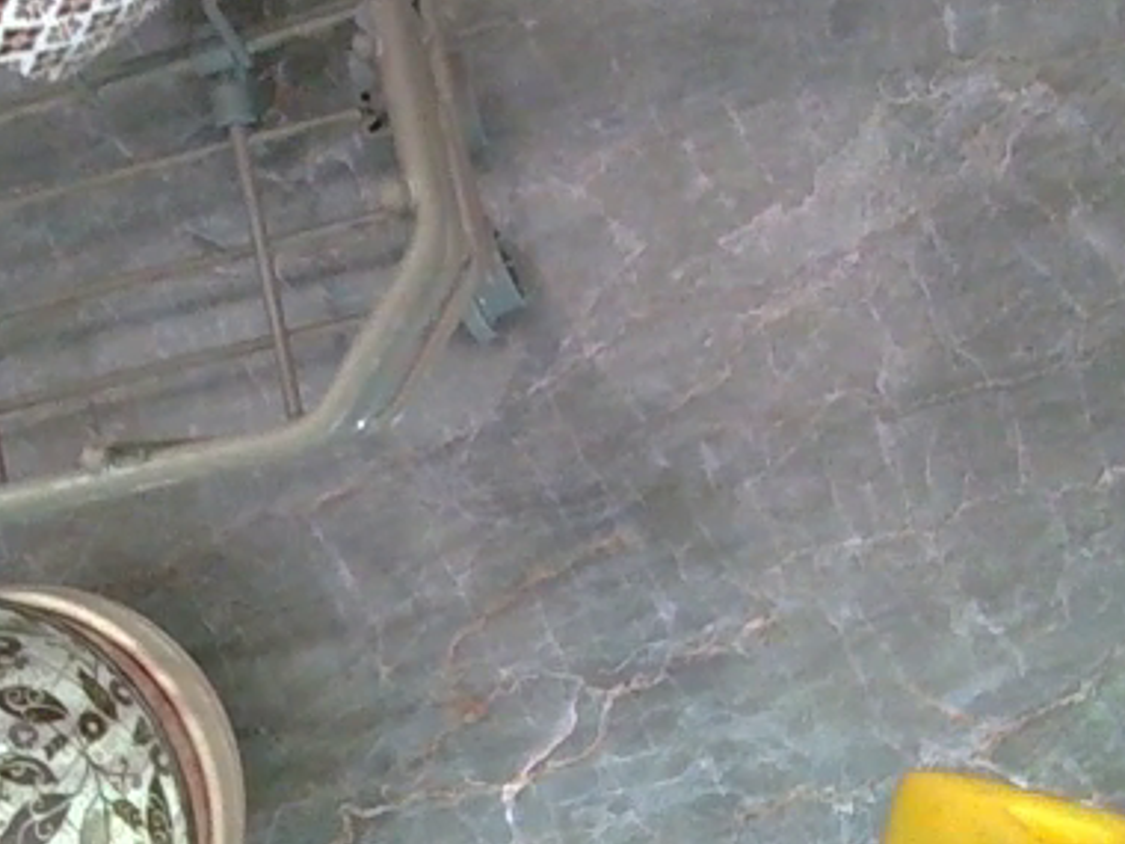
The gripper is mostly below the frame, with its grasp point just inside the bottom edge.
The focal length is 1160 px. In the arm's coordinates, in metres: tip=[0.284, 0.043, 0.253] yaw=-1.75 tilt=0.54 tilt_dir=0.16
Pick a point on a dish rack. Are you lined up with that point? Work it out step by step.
Dish rack: at (389, 333)
Where the gripper would land: (596, 565)
Offset right in the image ≈ -0.023 m
Offset up in the image ≈ 0.050 m
Image right, in the arm's axes = (cos(yaw), sin(yaw)) = (cos(-1.75), sin(-1.75)) = (-0.178, -0.984)
Image up, in the arm's axes = (-sin(yaw), cos(yaw)) = (0.984, -0.178)
Move = offset right × image right + offset up × image up = -0.023 × (-0.178, -0.984) + 0.050 × (0.984, -0.178) = (0.053, 0.014) m
Goal = tip + move = (0.284, 0.043) + (0.053, 0.014) = (0.337, 0.057) m
Distance to move = √(0.053² + 0.014²) = 0.055 m
Lined up (within 0.02 m)? 0.055 ≥ 0.02, so no
